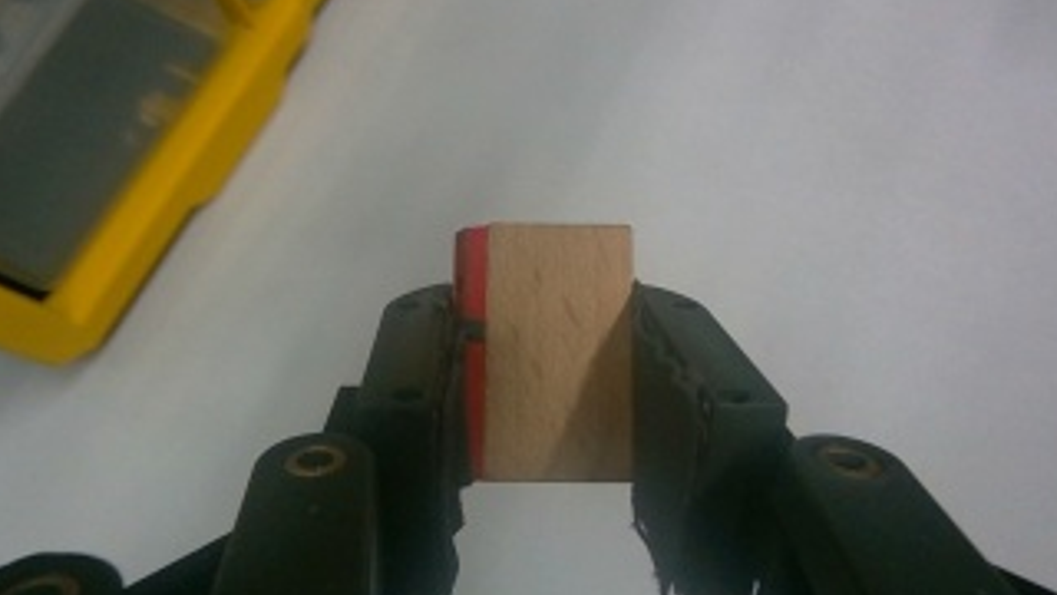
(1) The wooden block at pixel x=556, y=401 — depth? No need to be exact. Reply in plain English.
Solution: Relative to the camera, the wooden block at pixel x=556, y=401 sits at a depth of 3 inches.
